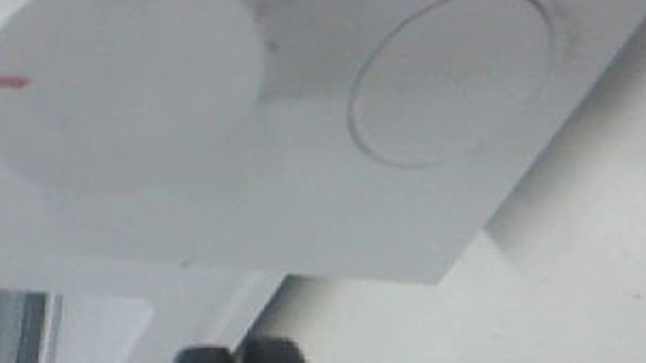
Any idea how wide the round button at pixel (461, 67) is? [centimeters]
3.4 cm.
